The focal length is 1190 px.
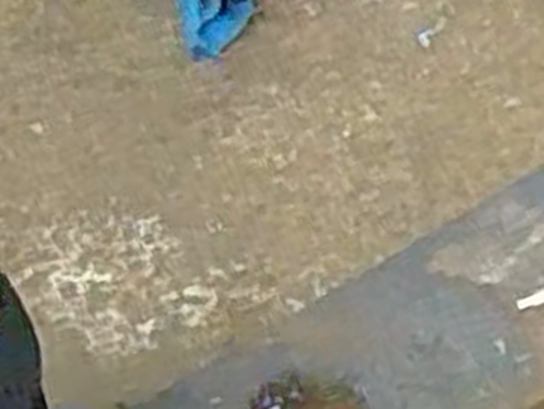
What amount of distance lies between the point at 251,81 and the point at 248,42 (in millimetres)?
57

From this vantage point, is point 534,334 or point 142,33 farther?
point 142,33

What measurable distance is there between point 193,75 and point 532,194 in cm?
59.3

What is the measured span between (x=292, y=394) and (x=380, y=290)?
0.081 meters

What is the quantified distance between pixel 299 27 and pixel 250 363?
72.0 cm

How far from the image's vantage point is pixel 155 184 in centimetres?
115.9

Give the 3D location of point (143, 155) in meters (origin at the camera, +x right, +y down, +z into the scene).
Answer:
(-0.128, -0.049, 1.178)

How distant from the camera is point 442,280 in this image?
0.675 metres

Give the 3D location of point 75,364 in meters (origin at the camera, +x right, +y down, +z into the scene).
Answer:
(-0.174, 0.142, 1.056)

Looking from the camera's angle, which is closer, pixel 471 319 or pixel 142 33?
pixel 471 319

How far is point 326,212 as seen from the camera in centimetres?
115.4

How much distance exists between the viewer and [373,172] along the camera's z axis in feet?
3.895

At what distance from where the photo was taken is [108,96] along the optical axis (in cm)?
122.9

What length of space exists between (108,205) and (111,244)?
0.045 meters

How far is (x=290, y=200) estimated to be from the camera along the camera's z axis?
1.161 metres

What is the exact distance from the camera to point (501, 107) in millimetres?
1250

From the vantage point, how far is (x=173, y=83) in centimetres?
123.9

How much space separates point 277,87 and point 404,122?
137 mm

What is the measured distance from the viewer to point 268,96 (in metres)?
1.234

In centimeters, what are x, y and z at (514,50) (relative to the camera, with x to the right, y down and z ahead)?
(26.2, -16.7, 129.9)
